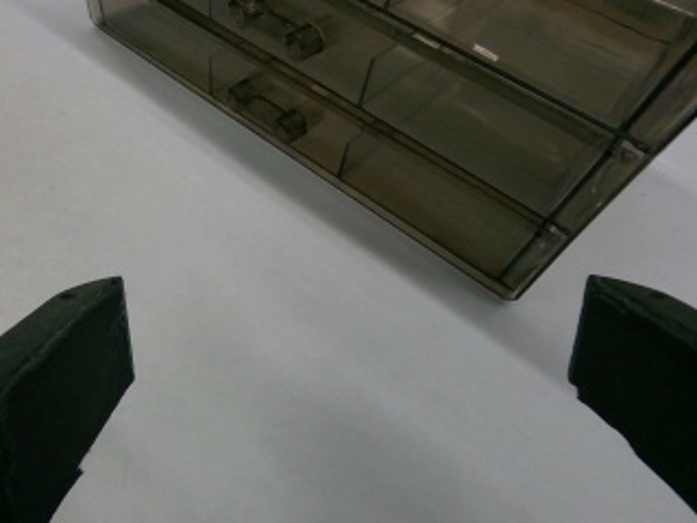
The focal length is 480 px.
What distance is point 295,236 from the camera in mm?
175

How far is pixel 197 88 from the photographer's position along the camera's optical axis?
8.15 inches

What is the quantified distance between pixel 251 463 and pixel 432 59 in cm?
12.5

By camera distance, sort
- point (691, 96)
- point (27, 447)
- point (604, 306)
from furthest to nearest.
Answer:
point (691, 96) > point (604, 306) > point (27, 447)

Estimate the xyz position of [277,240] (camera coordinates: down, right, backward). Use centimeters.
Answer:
(-0.8, -2.6, -17.2)

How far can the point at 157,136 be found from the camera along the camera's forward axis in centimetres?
19.1

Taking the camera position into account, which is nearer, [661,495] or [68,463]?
[68,463]

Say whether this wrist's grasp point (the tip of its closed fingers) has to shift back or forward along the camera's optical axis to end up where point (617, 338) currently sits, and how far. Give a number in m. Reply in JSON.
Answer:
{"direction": "back", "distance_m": 0.031}

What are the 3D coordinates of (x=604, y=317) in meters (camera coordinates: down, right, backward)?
(0.009, 0.043, -0.084)

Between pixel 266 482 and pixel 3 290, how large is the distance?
10.0cm

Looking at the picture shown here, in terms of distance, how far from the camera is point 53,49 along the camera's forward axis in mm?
210

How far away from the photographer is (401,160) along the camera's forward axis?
0.169 meters

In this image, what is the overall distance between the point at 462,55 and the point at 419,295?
7.9 cm

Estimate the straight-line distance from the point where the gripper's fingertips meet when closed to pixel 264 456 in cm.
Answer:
5.4

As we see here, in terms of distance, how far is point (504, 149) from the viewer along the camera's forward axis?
0.146m

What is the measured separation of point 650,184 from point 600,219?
0.046 m

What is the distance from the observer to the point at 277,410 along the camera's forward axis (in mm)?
136

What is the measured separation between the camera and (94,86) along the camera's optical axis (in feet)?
0.659

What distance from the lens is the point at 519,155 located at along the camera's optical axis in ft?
0.472

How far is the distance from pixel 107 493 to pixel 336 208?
4.80 inches

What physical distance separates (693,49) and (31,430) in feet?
0.474

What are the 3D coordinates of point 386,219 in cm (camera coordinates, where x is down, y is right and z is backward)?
(-1.7, 1.4, -18.9)

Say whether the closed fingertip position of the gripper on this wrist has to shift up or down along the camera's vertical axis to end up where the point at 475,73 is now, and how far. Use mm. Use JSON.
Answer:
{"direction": "up", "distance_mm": 60}

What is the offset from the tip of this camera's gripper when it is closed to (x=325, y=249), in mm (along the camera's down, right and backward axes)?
(-11, -7, -62)

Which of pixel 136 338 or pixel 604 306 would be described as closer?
pixel 604 306

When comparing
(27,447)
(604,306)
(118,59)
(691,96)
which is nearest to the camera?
(27,447)

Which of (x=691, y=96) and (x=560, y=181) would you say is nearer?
(x=691, y=96)
